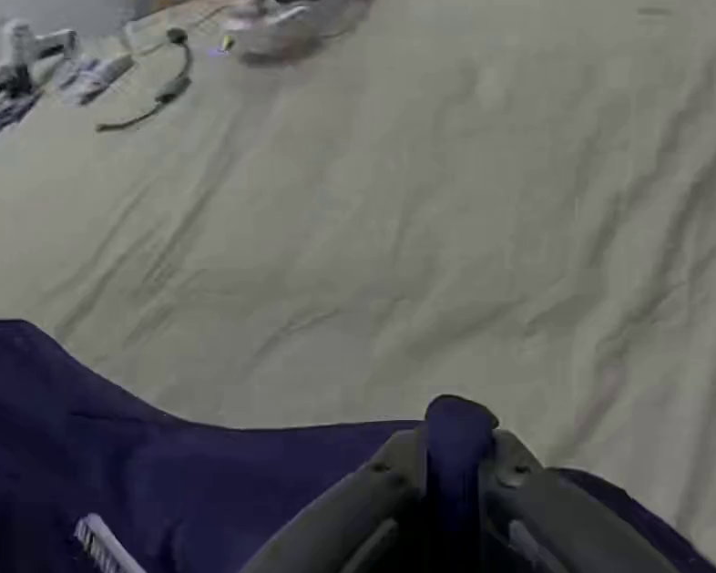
Compare the depth of the point at x=555, y=382 and the point at x=148, y=66; which is closer to the camera?

the point at x=555, y=382

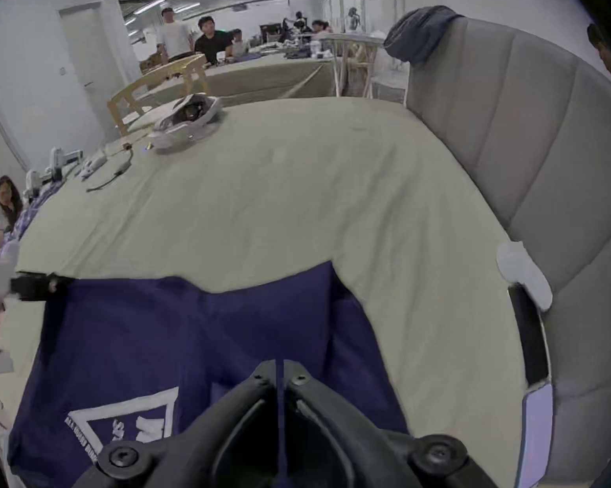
Compare the depth of the point at x=287, y=169 and the point at x=327, y=121; which is closer to the camera?

the point at x=287, y=169

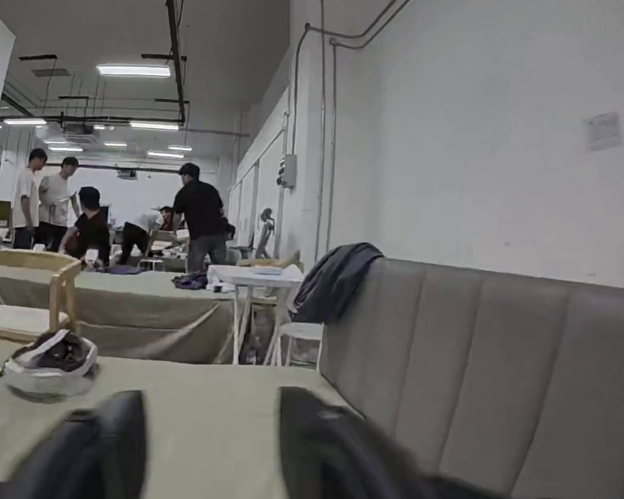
Compare the depth of the point at x=374, y=128 and the point at x=135, y=92; which is closer to the camera?

the point at x=374, y=128

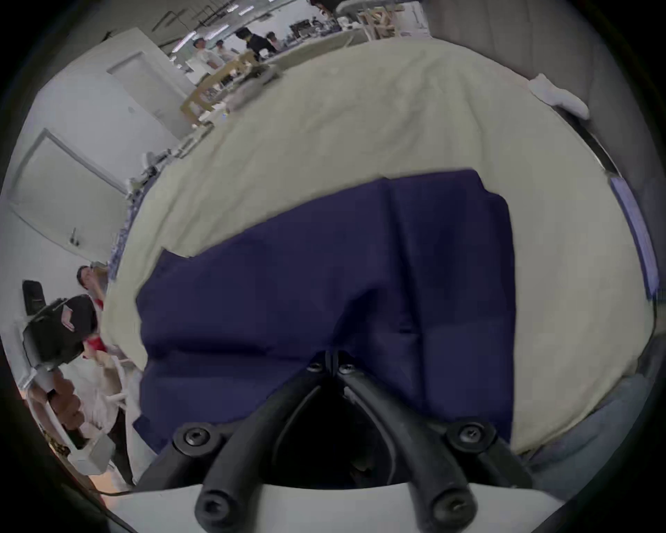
Compare the depth of the point at x=280, y=123 and the point at x=199, y=173; which is closer to the camera?

the point at x=280, y=123

